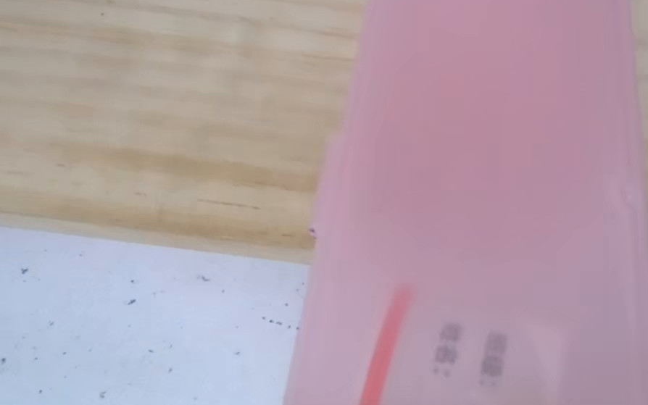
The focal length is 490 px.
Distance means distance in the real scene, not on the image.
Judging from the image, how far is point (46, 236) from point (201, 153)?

4.8 in

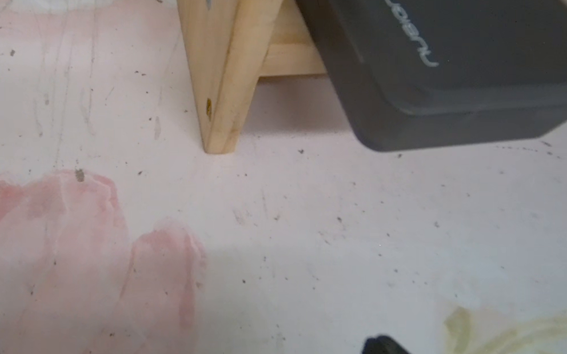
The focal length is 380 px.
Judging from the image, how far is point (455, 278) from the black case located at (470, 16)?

4.2 in

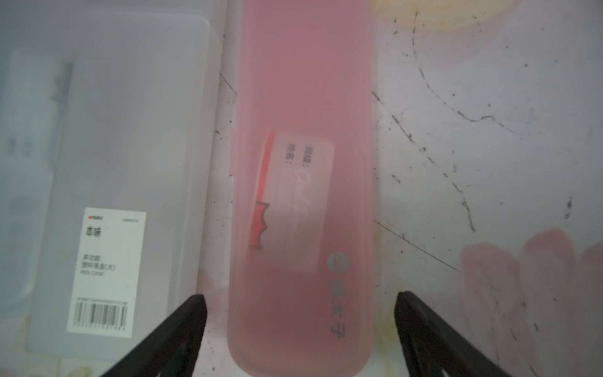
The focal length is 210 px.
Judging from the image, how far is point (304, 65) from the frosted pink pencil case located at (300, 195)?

3.2 in

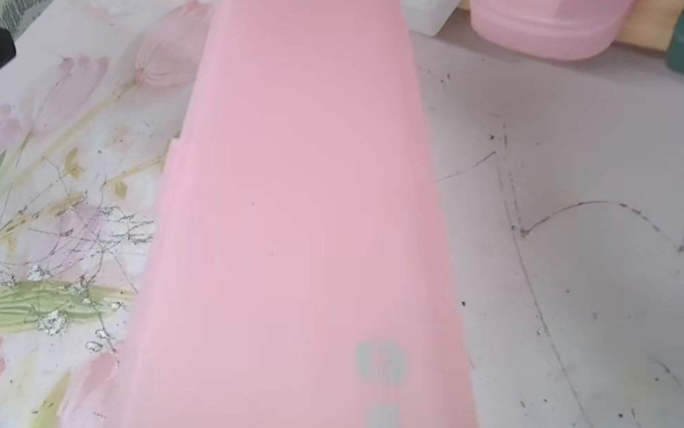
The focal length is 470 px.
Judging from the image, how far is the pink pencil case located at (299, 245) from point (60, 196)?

14.8 in

